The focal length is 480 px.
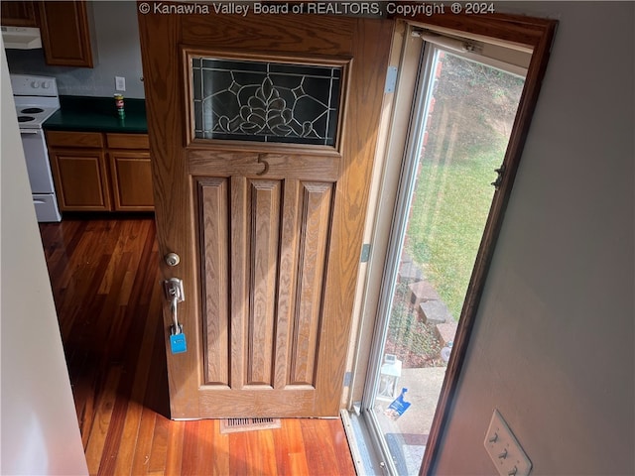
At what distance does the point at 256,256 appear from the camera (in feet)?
6.52

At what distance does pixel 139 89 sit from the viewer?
168 inches

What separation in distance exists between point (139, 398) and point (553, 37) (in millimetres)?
2463

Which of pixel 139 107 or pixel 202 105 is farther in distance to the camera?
pixel 139 107

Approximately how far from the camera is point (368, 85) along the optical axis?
5.59 ft

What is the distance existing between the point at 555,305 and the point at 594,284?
12 cm

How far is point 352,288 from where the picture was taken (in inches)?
83.1

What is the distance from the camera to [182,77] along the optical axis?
163 centimetres

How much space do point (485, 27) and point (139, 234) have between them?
3.58 metres

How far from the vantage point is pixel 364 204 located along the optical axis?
6.34ft

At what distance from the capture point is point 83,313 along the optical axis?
3.10 m

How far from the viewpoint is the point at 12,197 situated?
1.11 m

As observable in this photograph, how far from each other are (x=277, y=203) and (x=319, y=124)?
0.35 m

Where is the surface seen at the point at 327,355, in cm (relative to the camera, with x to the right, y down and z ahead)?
(5, 56, 226)

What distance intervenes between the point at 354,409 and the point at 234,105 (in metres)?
1.64

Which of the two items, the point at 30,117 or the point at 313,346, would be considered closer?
the point at 313,346

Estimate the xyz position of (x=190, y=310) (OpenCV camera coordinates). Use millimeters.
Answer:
(-554, 319, 2090)

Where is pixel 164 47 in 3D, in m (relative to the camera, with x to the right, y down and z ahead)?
(-0.51, -0.63, 1.58)

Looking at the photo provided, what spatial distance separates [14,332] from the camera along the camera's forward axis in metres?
1.17

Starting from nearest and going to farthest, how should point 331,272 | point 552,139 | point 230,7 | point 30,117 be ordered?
1. point 552,139
2. point 230,7
3. point 331,272
4. point 30,117

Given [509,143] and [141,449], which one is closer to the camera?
[509,143]

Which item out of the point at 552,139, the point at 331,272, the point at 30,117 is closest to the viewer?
the point at 552,139

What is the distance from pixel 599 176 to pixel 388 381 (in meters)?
1.76
